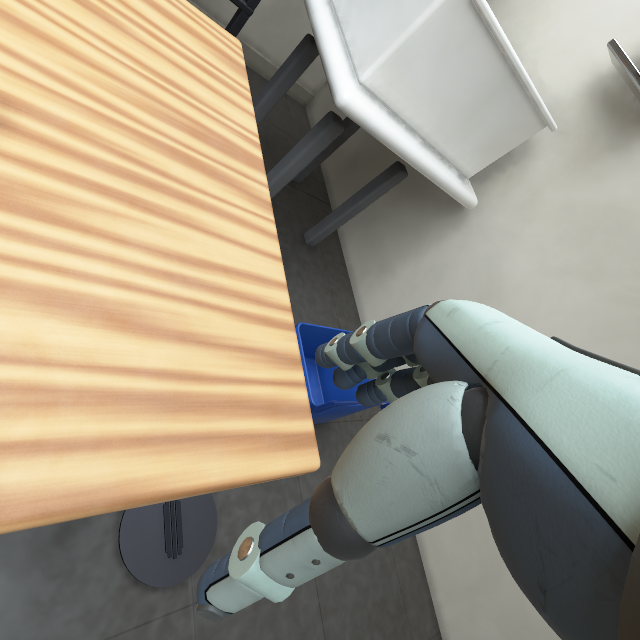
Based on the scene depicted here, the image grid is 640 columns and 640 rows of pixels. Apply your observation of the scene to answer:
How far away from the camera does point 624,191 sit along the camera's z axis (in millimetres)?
1428

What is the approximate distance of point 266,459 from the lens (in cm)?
47.9

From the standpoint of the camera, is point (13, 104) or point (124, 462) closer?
point (124, 462)

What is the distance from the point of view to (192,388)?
447mm

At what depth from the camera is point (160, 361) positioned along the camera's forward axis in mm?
433

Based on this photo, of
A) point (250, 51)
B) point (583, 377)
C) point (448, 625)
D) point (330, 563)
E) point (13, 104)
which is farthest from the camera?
point (250, 51)

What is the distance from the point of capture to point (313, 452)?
536 millimetres

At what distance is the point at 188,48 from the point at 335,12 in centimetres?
83.5

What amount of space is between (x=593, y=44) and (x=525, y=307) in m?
1.07

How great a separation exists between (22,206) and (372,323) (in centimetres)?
41.8

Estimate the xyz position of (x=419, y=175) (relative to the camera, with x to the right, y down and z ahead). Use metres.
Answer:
(0.519, -0.754, 2.058)

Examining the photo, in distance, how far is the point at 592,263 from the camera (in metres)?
1.47

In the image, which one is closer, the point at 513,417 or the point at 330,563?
the point at 513,417

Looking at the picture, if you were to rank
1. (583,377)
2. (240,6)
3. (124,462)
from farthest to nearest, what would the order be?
(240,6)
(124,462)
(583,377)

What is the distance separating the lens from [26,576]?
33.79 inches

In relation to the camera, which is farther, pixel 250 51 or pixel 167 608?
pixel 250 51

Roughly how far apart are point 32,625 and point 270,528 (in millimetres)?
1119

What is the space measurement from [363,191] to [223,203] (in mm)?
1373

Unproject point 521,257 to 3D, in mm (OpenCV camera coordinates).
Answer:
(842, -261, 1647)

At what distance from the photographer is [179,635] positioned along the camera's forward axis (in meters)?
1.01

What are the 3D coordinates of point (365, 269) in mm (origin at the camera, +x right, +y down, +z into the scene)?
(257, -285, 2227)

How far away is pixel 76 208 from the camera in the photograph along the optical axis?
0.44 meters

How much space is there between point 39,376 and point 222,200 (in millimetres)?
365
